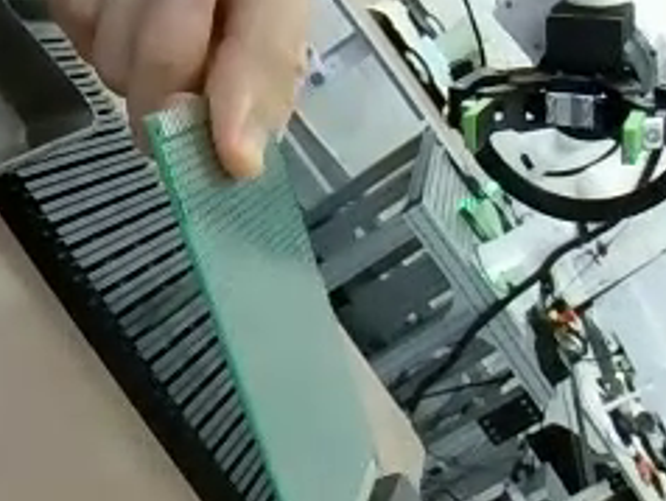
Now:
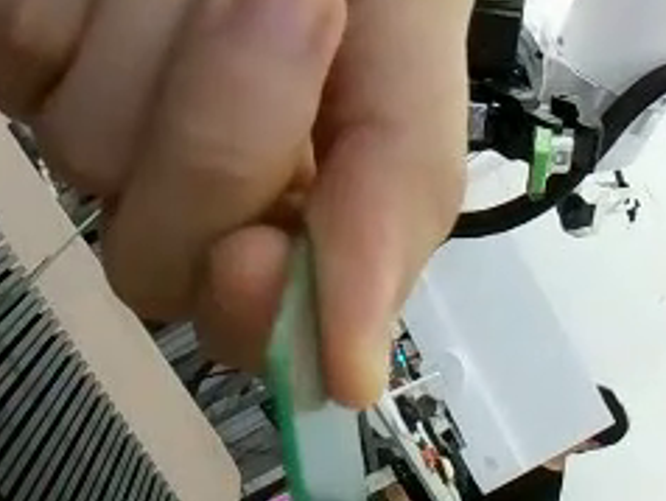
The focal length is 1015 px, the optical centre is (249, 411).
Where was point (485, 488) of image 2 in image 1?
out of view
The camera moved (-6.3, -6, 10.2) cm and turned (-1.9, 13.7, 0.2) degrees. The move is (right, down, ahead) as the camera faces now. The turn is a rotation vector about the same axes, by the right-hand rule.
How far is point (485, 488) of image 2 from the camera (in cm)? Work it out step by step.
Match in image 1: out of view, so can't triangulate
Depth ≈ 278.3 cm
